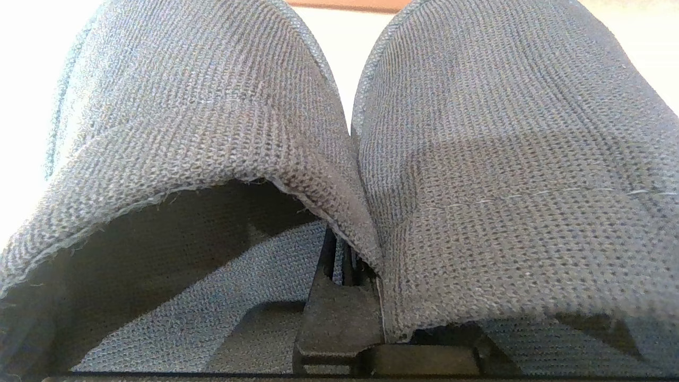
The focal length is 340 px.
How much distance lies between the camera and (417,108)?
0.098 meters

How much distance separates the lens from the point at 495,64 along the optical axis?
0.315 ft

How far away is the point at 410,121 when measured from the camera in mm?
97

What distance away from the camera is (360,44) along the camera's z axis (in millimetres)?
601

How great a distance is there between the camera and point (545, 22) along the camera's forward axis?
100 millimetres

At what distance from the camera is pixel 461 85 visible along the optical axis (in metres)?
0.096

